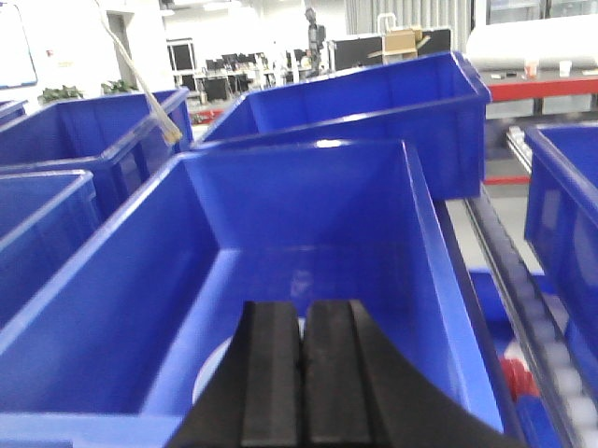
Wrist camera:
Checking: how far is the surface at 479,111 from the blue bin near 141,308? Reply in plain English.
About 543 mm.

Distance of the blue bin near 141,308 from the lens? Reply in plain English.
549 mm, roughly.

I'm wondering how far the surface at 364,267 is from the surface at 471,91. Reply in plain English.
Around 339 mm, point to point.

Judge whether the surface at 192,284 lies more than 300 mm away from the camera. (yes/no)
Yes

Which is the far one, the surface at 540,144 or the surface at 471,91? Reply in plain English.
The surface at 471,91, I'd say.

